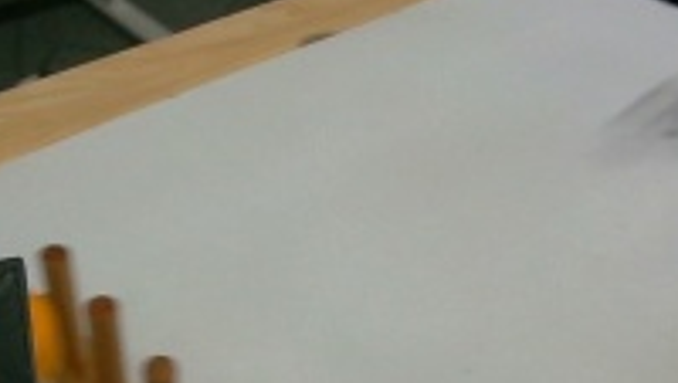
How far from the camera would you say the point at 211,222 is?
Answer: ~0.355 m
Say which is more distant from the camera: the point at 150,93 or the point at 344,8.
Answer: the point at 344,8
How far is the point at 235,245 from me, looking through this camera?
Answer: ~0.343 m
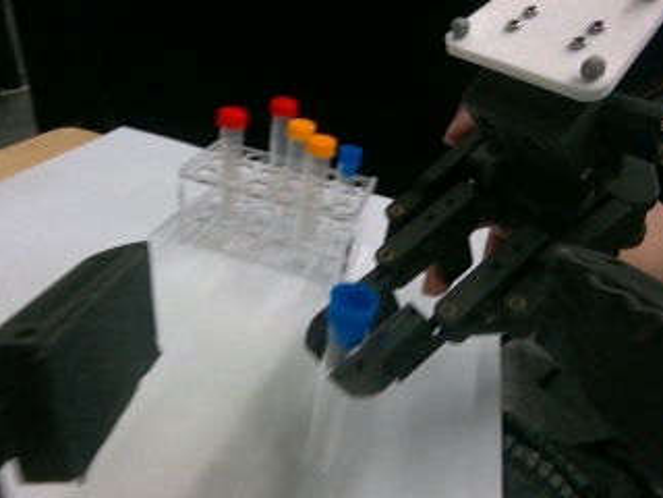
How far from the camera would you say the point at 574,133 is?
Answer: ~0.143 m
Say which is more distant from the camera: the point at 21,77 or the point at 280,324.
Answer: the point at 21,77
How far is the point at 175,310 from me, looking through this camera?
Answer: ~0.333 m
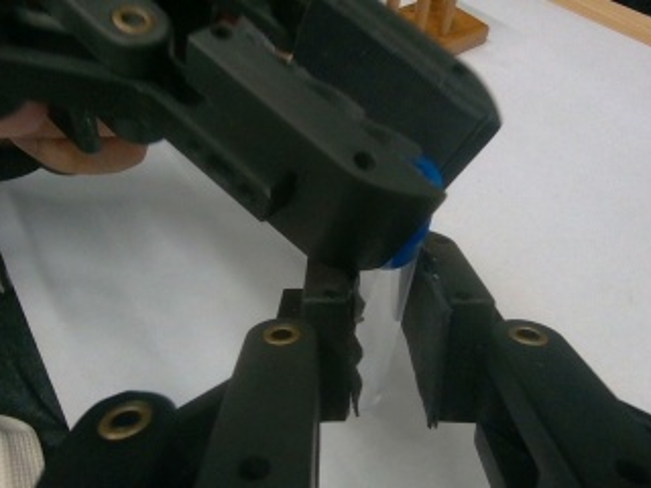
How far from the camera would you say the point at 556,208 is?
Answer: ~0.266 m
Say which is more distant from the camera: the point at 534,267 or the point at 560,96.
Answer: the point at 560,96
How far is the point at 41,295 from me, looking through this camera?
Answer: ~0.234 m
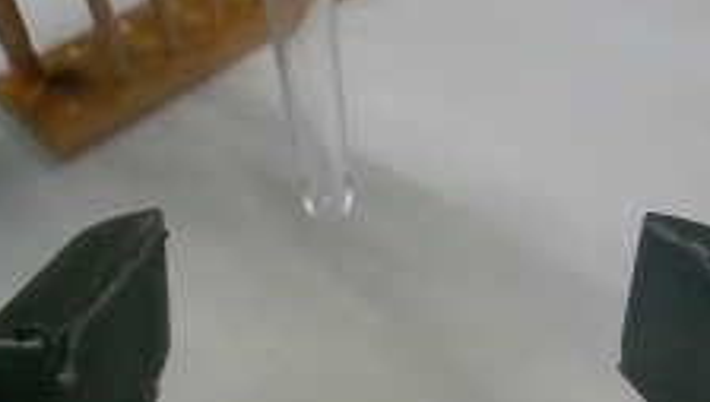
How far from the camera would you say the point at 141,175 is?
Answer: ~0.304 m
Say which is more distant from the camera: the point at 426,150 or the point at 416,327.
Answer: the point at 426,150
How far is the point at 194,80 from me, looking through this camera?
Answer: ~0.346 m
